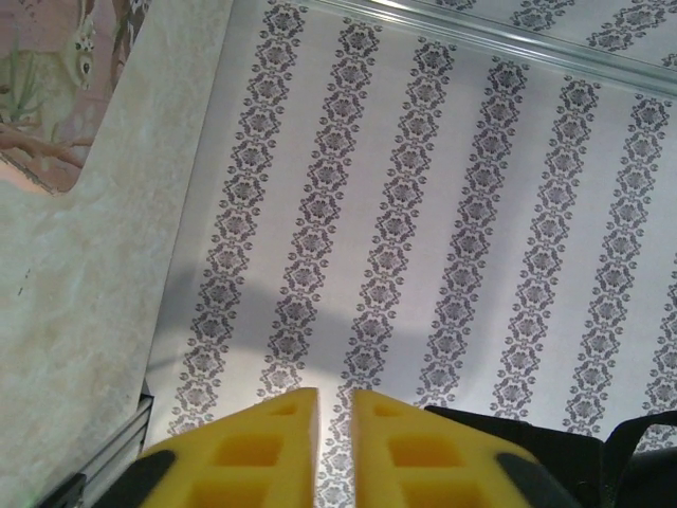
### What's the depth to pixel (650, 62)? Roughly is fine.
The camera sees pixel (650, 62) at a depth of 70 centimeters.

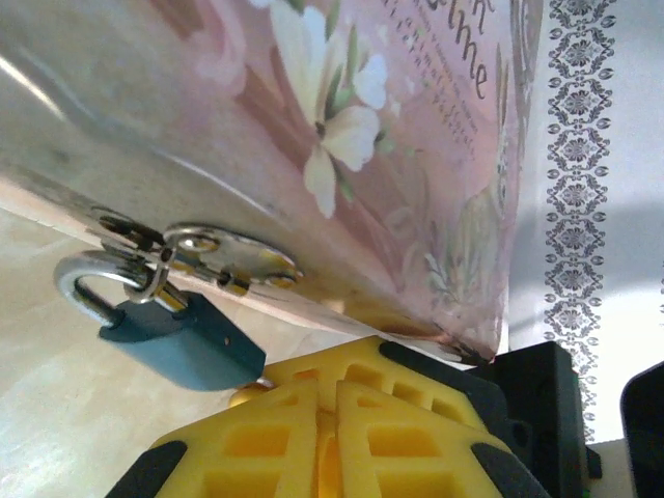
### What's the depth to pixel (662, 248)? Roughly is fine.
The camera sees pixel (662, 248) at a depth of 50 centimeters.

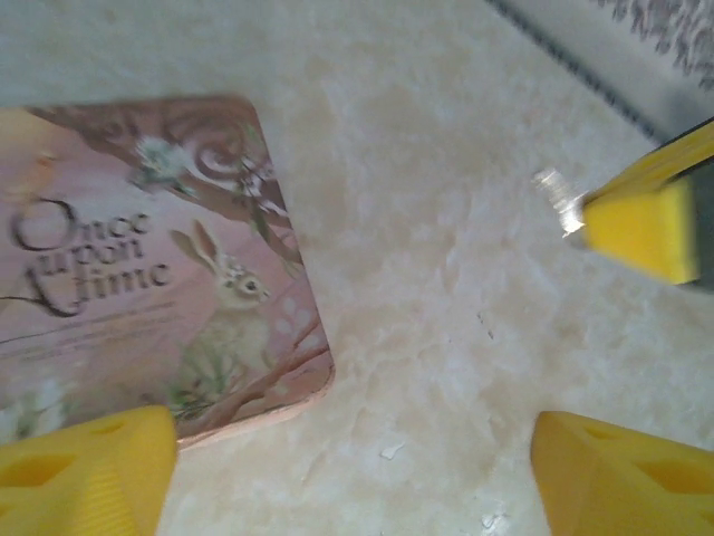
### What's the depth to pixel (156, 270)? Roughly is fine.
The camera sees pixel (156, 270) at a depth of 20 centimeters.

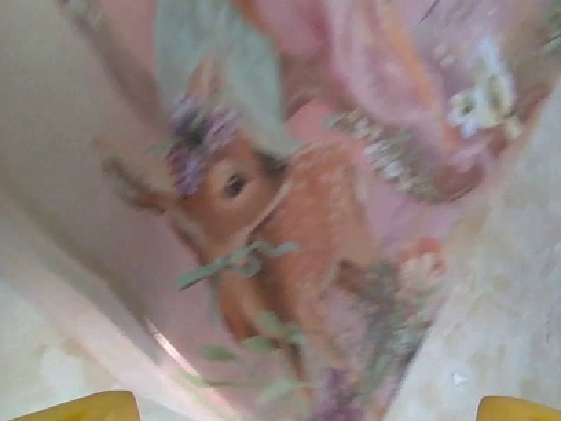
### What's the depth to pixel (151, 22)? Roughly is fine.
The camera sees pixel (151, 22) at a depth of 9 centimeters.

